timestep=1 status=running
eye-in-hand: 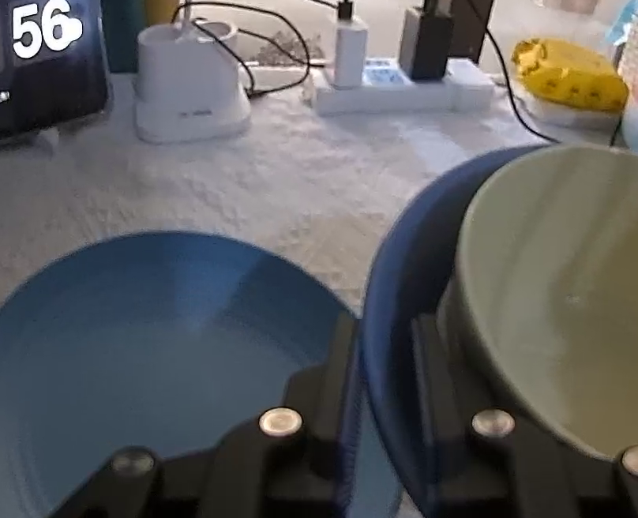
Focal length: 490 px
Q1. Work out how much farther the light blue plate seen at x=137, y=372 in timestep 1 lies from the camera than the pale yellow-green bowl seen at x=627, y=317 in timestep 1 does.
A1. The depth of the light blue plate seen at x=137, y=372 in timestep 1 exceeds that of the pale yellow-green bowl seen at x=627, y=317 in timestep 1 by 3.0 inches.

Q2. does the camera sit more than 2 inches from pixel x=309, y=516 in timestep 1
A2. yes

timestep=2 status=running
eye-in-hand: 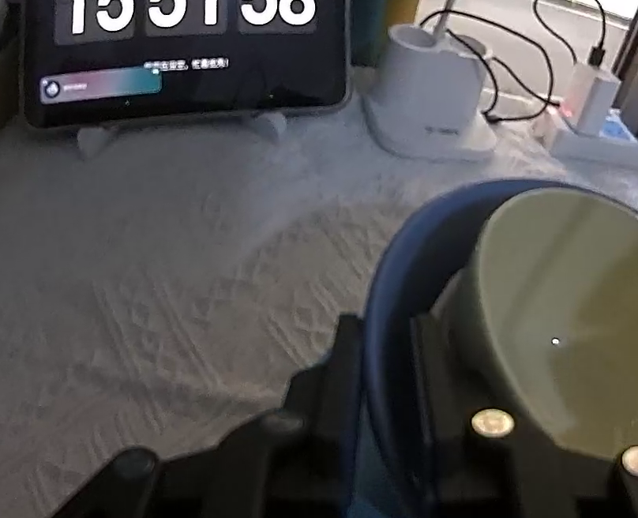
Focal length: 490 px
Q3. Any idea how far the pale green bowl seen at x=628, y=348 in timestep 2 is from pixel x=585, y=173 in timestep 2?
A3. The direct distance between the pale green bowl seen at x=628, y=348 in timestep 2 and pixel x=585, y=173 in timestep 2 works out to 10.9 inches.

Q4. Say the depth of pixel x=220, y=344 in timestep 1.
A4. The estimated depth of pixel x=220, y=344 in timestep 1 from the camera is 9.4 inches.

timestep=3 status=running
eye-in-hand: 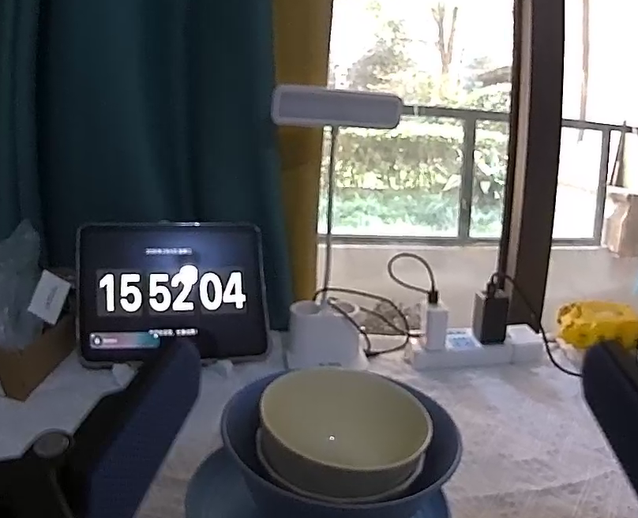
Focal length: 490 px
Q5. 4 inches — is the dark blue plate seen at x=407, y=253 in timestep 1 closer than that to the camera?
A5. no

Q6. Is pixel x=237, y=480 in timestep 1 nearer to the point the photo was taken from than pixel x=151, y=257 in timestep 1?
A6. yes

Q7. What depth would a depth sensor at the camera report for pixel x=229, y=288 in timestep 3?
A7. The distance from the camera to pixel x=229, y=288 in timestep 3 comes out to 24.4 inches.

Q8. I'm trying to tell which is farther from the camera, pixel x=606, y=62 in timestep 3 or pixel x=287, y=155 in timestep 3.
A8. Of pixel x=606, y=62 in timestep 3 and pixel x=287, y=155 in timestep 3, the more distant from the viewpoint is pixel x=606, y=62 in timestep 3.

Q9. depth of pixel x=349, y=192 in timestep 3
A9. Pixel x=349, y=192 in timestep 3 is at a depth of 86.8 inches.

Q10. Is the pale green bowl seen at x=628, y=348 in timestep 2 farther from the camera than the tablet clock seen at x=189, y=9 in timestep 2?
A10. no

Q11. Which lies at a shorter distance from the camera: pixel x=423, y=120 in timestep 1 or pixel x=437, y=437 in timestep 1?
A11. Depth-wise, of pixel x=423, y=120 in timestep 1 and pixel x=437, y=437 in timestep 1, the nearer is pixel x=437, y=437 in timestep 1.

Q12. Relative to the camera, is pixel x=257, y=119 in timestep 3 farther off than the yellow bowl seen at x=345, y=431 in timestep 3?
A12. yes

